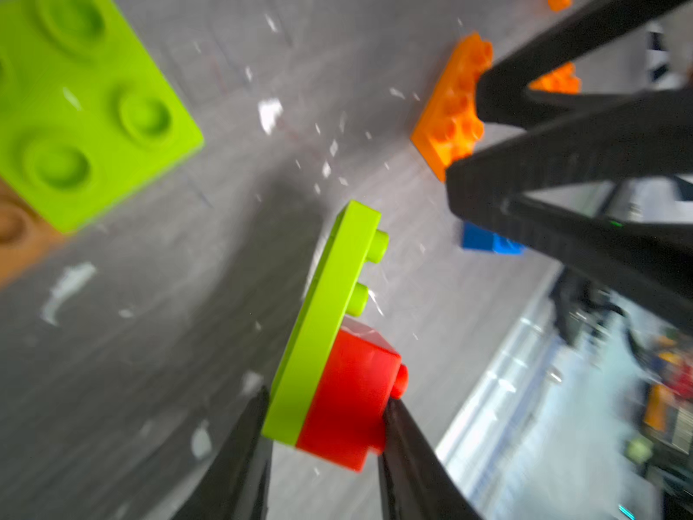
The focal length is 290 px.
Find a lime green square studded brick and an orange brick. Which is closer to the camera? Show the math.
Lime green square studded brick: pixel (336, 295), depth ≈ 7.4 cm
Orange brick: pixel (446, 134), depth ≈ 12.9 cm
Compare the depths: 7.4 < 12.9
Closer to the camera: lime green square studded brick
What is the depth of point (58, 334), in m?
0.073
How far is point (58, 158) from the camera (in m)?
0.050
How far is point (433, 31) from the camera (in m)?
0.140
